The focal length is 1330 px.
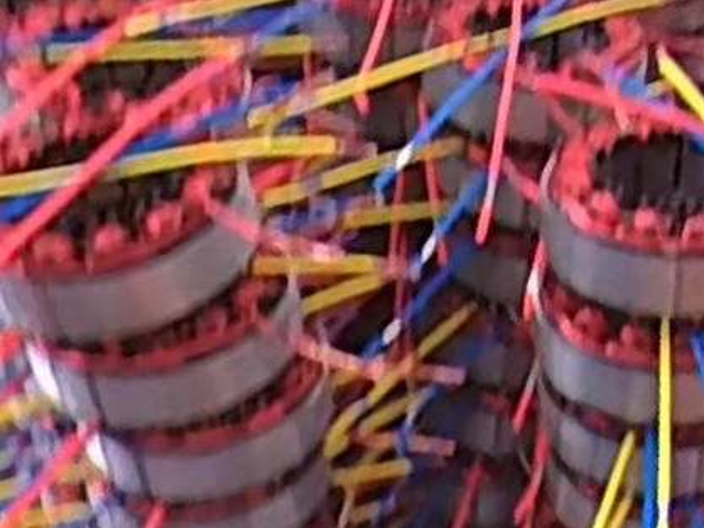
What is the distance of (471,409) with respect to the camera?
58.1 cm

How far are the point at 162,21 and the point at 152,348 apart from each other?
0.15 meters

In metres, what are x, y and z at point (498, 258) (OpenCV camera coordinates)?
(0.059, -0.002, 0.538)

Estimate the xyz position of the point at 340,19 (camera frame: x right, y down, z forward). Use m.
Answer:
(-0.003, -0.101, 0.572)

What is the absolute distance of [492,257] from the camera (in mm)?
545

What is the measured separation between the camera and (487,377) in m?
0.57

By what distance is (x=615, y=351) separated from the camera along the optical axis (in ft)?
1.38

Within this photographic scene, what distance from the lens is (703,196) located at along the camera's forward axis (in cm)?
45.4

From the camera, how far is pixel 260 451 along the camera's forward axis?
0.47 meters

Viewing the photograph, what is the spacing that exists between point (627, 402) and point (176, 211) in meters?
0.15

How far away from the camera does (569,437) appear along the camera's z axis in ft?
1.52

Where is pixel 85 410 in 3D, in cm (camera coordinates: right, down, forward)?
(-8.3, 4.8, 45.2)

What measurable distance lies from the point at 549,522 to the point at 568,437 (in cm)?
5.8

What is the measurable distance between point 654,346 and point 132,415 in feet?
0.55

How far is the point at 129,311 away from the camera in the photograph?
0.42 metres

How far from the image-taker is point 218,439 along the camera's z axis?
1.504ft
